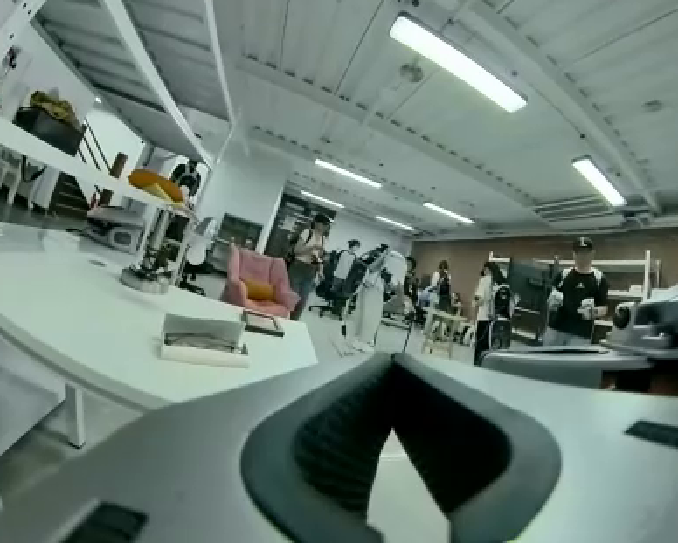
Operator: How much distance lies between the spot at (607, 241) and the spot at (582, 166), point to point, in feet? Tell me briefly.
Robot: From the spot at (607, 241) to the spot at (582, 166) it is 7 ft.
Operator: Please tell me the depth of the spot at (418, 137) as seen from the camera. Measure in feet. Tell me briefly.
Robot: The spot at (418, 137) lies at roughly 10 ft from the camera.
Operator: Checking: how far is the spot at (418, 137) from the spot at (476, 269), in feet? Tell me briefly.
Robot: The estimated distance from the spot at (476, 269) to the spot at (418, 137) is 10 ft.
